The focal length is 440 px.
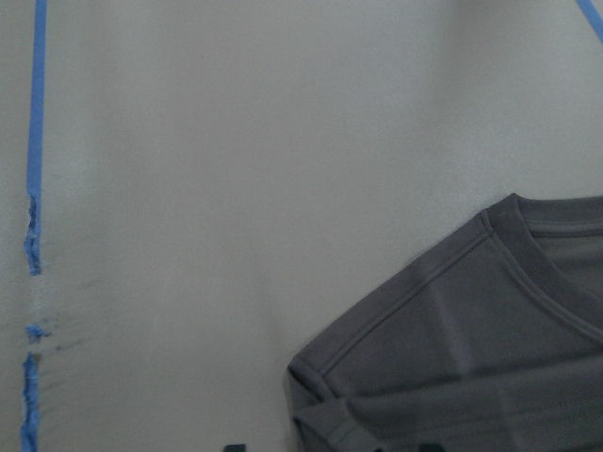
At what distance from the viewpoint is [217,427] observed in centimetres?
22.4

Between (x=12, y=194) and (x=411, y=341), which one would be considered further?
(x=12, y=194)

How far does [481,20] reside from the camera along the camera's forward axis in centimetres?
31.5

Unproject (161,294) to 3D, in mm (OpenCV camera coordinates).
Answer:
(-81, 38, 253)

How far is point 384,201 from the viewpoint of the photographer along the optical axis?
266 millimetres

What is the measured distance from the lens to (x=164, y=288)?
254 millimetres

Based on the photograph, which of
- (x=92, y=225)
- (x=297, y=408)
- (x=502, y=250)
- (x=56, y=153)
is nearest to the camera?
(x=297, y=408)

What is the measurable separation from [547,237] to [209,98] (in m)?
0.232

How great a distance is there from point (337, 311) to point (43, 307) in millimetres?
170

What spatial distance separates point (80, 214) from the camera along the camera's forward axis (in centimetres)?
27.6

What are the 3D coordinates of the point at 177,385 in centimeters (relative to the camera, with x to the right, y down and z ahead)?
(-6.6, 8.4, 23.3)

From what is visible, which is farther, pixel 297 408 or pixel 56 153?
pixel 56 153

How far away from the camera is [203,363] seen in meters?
0.236

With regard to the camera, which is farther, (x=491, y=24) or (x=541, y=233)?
(x=491, y=24)

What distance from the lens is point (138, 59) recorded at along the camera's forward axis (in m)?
0.322

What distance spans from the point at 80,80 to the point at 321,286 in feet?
0.763

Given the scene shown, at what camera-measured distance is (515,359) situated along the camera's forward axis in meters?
0.225

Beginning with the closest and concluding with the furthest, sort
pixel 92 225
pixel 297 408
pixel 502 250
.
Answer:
1. pixel 297 408
2. pixel 502 250
3. pixel 92 225

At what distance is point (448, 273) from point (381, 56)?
16.2cm

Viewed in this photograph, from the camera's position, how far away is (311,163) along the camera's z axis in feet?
0.918

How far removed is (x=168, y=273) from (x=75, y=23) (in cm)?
22.6

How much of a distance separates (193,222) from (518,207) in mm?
195

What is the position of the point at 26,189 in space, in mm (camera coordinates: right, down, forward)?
(-180, -25, 286)
